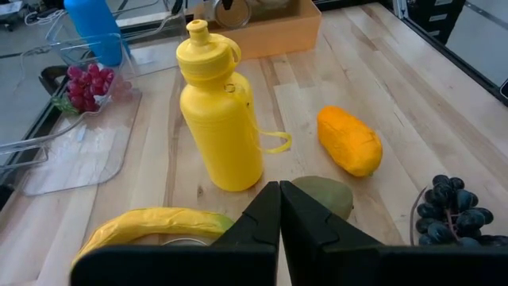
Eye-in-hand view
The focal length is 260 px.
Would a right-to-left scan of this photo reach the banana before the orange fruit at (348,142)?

No.

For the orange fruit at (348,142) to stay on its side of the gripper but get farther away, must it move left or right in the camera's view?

Right.

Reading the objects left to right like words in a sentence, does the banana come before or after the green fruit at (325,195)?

Before.

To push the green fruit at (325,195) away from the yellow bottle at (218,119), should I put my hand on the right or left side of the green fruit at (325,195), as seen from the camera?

Left.

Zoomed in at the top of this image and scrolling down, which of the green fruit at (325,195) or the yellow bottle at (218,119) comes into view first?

The yellow bottle.

